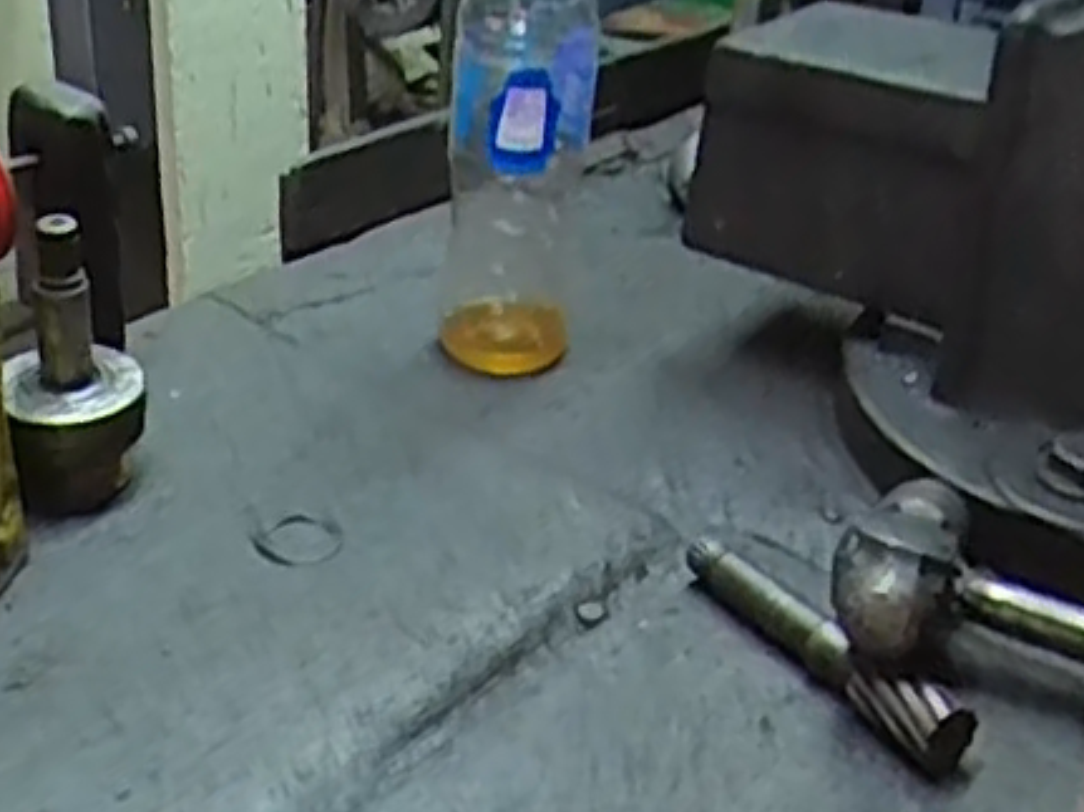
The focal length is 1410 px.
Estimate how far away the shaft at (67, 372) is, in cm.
52.7
